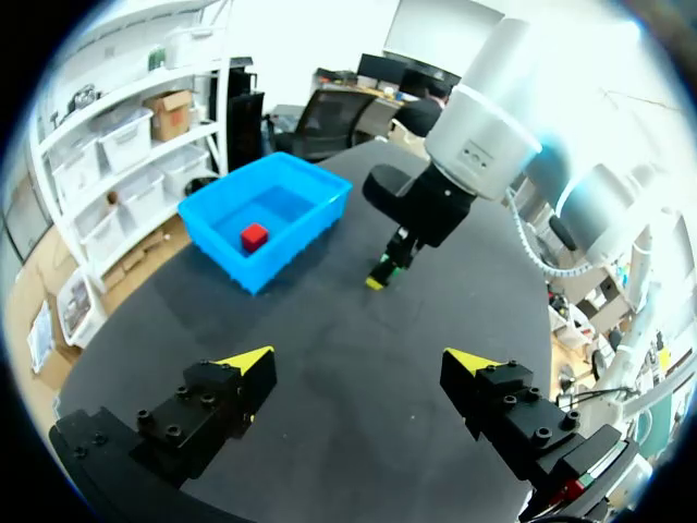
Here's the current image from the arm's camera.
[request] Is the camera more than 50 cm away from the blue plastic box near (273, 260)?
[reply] No.
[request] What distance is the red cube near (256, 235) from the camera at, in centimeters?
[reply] Approximately 29.4 cm.
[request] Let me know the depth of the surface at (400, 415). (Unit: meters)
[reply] Looks like 0.221 m.
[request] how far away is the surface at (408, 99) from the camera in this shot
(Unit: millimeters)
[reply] The surface at (408, 99) sits about 2214 mm away.
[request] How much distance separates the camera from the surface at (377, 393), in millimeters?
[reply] Looks like 233 mm.
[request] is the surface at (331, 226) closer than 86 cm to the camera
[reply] Yes.
